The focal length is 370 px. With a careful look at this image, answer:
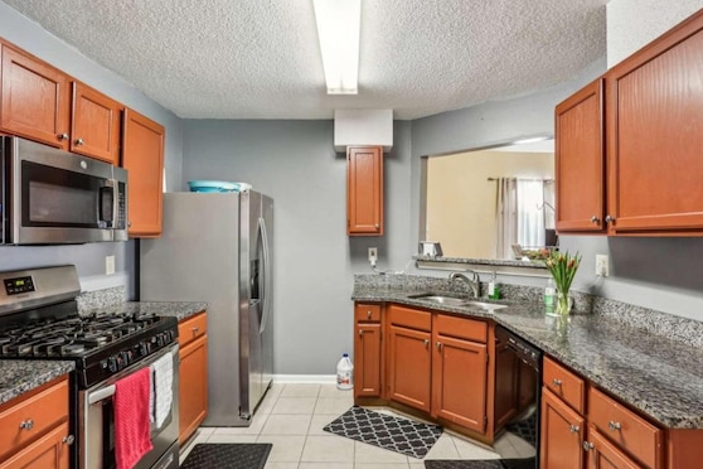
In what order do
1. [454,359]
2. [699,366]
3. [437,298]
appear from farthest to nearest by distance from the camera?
[437,298]
[454,359]
[699,366]

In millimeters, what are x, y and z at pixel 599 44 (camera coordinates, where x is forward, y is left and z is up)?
(2047, -1417, 1082)

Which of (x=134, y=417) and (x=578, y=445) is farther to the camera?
(x=134, y=417)

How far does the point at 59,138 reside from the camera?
1.77m

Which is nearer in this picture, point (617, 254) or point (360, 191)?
point (617, 254)

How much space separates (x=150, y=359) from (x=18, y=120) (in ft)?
3.88

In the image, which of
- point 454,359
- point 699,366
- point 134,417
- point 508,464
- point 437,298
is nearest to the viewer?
point 699,366

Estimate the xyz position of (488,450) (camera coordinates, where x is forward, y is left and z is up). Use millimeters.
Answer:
(2298, -878, -1383)

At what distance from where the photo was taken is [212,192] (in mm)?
2800

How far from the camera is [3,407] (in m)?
1.17

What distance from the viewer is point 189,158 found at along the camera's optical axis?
3551 millimetres

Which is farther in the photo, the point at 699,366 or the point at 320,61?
the point at 320,61

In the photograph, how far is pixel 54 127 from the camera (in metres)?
1.74

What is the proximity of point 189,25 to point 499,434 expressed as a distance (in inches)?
114

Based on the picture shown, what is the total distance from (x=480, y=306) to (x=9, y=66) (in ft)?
9.43

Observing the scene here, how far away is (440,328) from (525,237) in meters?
2.86

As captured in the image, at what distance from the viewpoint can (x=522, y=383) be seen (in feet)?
6.20

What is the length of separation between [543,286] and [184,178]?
3259mm

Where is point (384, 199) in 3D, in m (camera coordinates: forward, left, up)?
(3.47, -0.32, 0.33)

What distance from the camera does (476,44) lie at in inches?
81.5

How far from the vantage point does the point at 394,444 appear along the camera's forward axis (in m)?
2.41

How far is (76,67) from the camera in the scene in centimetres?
228

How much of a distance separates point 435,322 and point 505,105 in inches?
70.1
